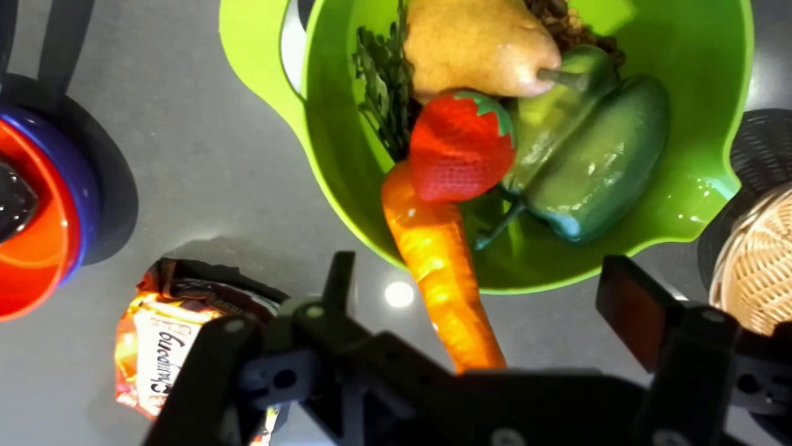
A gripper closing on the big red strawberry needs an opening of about 0.04 m.
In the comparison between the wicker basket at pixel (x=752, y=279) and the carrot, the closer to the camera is the carrot.
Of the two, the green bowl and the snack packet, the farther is the snack packet.
